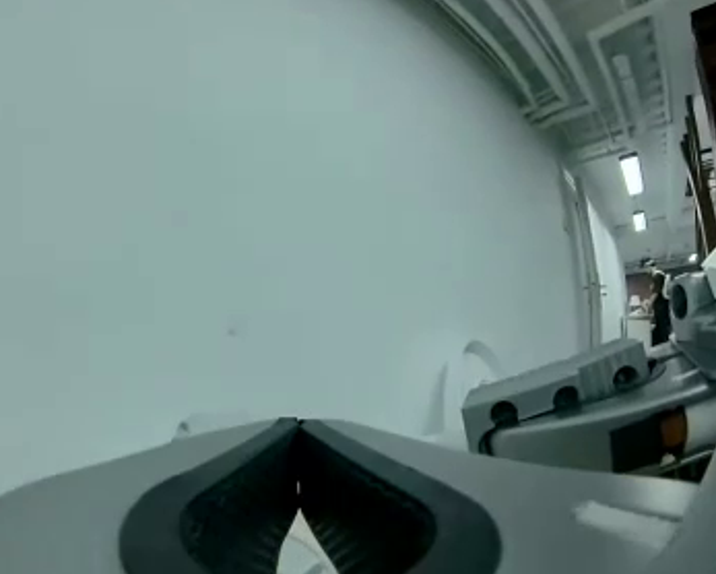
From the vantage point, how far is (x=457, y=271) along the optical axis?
1.065 meters

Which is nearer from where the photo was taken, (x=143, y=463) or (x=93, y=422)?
(x=143, y=463)

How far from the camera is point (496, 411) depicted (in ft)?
0.481

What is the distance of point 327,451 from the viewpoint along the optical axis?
0.090 m

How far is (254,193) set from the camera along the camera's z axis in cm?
59.2

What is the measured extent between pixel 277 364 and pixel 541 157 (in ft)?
7.893

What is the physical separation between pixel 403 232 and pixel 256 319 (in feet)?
1.652

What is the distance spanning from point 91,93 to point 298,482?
0.674m

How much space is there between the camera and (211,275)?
51.8 cm

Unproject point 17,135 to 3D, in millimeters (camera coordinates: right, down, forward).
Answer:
(-545, -253, 287)

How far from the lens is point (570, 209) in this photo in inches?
97.84

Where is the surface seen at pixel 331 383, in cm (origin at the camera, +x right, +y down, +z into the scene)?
(-5.5, 21.3, 67.7)

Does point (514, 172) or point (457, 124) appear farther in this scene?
point (514, 172)

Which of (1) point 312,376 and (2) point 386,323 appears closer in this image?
(1) point 312,376

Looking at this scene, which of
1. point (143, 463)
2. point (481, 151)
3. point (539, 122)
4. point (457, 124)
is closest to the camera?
point (143, 463)

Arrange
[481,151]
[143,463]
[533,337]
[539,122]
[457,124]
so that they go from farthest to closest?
[539,122], [533,337], [481,151], [457,124], [143,463]

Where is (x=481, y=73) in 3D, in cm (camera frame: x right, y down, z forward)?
(77.1, -121.8, 159.4)

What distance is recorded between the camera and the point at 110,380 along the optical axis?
386 millimetres

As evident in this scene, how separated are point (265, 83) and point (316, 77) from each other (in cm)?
17.8

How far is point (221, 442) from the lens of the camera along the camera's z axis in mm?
84

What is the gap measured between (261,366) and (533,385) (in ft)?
1.695

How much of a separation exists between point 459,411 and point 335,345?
1.301 feet

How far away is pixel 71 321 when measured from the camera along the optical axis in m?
0.352
